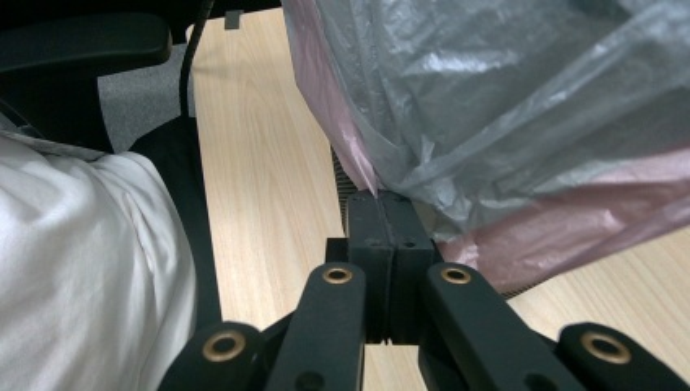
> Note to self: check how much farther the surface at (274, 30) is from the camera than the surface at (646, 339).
about 8.6 inches
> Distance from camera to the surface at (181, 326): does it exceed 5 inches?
yes
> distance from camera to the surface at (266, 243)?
about 12.8 inches
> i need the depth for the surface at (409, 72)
about 3.9 inches
